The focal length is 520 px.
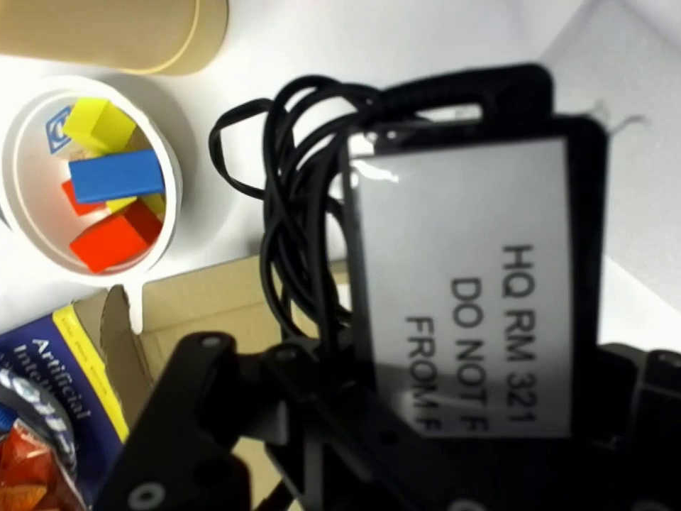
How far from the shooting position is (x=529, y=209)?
101mm

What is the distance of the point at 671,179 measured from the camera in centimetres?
33.9

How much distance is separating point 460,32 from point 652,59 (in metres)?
0.119

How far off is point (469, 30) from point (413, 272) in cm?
29.3

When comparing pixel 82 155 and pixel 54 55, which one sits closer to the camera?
pixel 54 55

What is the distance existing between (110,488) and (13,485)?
41.4 centimetres

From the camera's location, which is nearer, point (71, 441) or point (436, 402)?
point (436, 402)

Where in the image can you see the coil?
(296, 192)

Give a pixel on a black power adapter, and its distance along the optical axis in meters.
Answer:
(466, 270), 0.107 meters

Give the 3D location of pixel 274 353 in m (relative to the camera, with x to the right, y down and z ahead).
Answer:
(-0.015, 0.023, 0.121)

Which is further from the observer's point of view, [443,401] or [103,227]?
[103,227]

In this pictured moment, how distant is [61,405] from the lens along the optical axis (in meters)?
0.463

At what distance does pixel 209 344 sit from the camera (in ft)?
0.397

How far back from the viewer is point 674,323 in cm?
36.2

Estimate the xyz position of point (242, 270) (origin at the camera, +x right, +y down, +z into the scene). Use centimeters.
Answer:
(-6.5, 1.0, 34.5)

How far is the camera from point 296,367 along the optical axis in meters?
0.115

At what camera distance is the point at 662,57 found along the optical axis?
325 millimetres

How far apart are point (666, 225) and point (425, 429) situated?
1.003ft

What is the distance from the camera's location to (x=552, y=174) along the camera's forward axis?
0.322 ft
